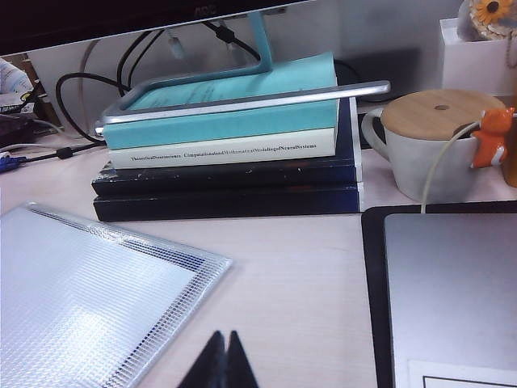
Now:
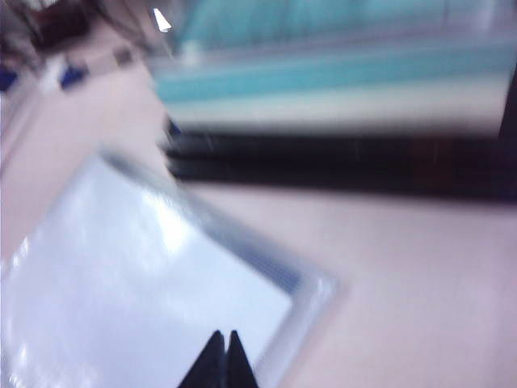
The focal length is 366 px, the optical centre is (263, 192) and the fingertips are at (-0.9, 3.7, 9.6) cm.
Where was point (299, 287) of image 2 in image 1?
[202, 266]
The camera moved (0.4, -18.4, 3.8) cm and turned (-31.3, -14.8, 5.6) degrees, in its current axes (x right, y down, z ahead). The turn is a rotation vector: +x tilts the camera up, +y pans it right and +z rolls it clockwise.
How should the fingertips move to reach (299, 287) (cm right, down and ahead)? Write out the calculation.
Match in image 1: (202, 266)
Lens distortion: small
Corrected for the turn = (202, 266) rotated by (31.3, 14.8, -5.6) degrees = (296, 60)
Disparity in y = 60 - 287 = -227 px
Pixels from centre = 60 - 192 = -132 px
Depth = (focal length × move down - pixels from centre × move ahead) / disparity = (366 × (-18.4) - (-132) × 3.8) / (-227) = (-6734.4 - (-501.6)) / (-227) = -6232.8 / (-227) = 27.5 cm
Right of the camera = (x - centre x) × depth / focal length = (299 - 263) × 27.5 / 366 = 2.7 cm
Down from the camera = (y - centre y) × depth / focal length = (287 - 192) × 27.5 / 366 = 7.1 cm
From the fingertips = (right, down, depth) - fingertips = (2.7, 7.1, 27.5) - (-0.9, 3.7, 9.6) = (3.6, 3.4, 17.9) cm
If I closed now, would that point be between the fingertips? no
